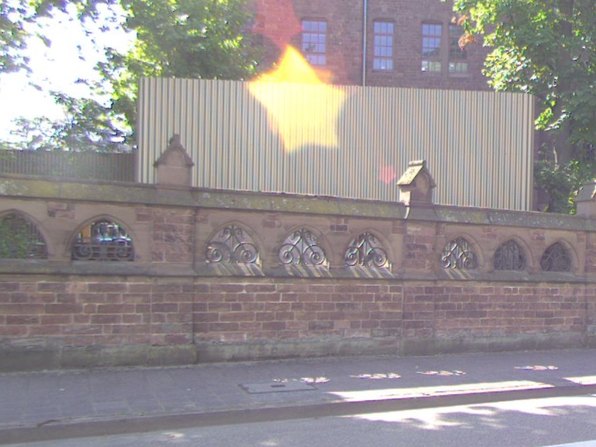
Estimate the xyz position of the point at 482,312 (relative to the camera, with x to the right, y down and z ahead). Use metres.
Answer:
(2.91, 1.35, 11.16)

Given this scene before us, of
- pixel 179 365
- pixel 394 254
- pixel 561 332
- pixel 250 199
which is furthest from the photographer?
pixel 561 332

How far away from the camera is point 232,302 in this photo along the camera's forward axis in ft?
32.9

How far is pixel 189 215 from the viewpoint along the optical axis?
32.4 feet

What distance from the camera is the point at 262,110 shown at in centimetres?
1390

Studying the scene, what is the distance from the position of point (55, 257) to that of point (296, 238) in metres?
4.01

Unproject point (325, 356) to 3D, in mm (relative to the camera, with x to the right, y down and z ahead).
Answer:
(390, 1758, 9996)

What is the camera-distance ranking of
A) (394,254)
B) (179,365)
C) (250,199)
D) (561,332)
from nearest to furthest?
(179,365) < (250,199) < (394,254) < (561,332)

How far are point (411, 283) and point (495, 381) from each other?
2.60 metres

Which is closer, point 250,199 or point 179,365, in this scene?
point 179,365

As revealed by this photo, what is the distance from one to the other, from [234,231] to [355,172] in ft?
8.83

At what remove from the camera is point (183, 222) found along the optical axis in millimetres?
9840

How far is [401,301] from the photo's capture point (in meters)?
10.7

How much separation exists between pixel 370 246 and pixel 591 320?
13.9 feet

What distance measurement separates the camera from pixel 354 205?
1054 cm

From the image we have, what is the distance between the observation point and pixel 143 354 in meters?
9.61

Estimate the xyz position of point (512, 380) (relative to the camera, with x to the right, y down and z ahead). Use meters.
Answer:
(2.63, 1.86, 8.53)

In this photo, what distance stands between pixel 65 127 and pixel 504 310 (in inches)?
486

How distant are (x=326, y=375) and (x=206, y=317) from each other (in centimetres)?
198

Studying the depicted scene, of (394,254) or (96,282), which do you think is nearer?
(96,282)

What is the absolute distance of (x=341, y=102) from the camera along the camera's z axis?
1379 centimetres

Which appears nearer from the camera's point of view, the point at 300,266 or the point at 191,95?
the point at 300,266

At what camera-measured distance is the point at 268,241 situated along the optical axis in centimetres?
1022
